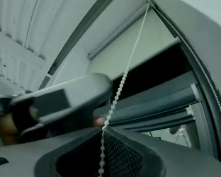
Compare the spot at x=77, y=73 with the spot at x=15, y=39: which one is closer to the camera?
spot at x=77, y=73
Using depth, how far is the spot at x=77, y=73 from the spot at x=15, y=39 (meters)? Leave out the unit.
1.515
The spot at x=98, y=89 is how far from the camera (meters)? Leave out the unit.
0.117
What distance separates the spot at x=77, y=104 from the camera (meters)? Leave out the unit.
0.108
